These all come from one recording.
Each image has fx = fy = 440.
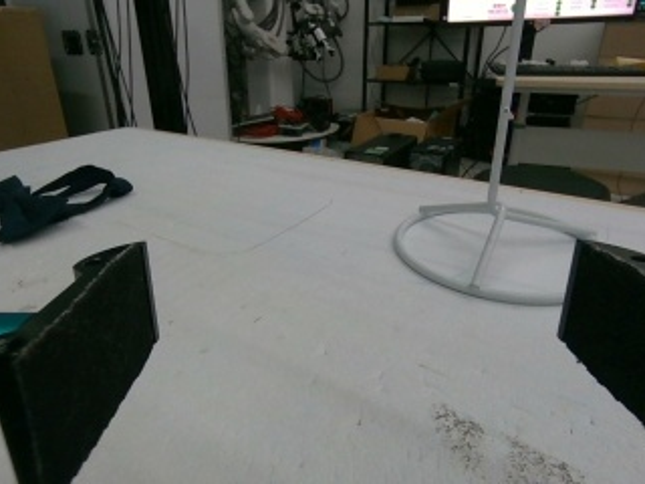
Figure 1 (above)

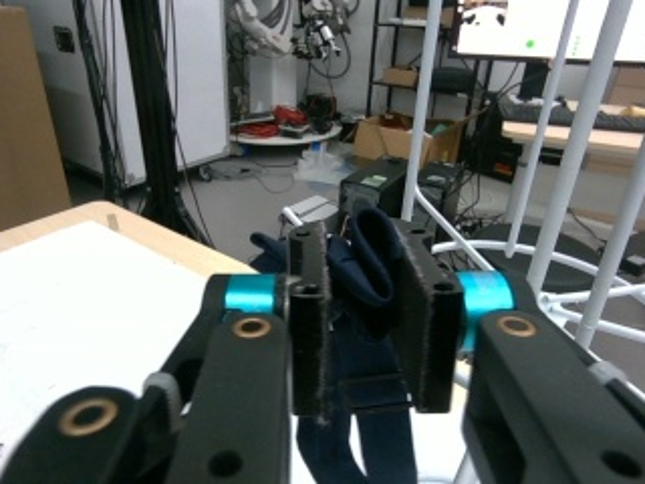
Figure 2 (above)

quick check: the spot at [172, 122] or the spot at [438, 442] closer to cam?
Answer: The spot at [438, 442] is closest.
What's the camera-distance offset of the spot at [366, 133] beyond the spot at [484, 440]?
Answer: 103.1 inches.
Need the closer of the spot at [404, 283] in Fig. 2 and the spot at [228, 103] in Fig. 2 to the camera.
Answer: Looks like the spot at [404, 283] in Fig. 2.
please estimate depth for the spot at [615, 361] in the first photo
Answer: I'd say 3.0 inches.
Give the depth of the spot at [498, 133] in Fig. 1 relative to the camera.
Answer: It's about 10.3 inches away.
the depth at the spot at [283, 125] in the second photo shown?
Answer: About 116.0 inches.
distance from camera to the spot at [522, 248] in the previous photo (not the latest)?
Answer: Roughly 11.6 inches.
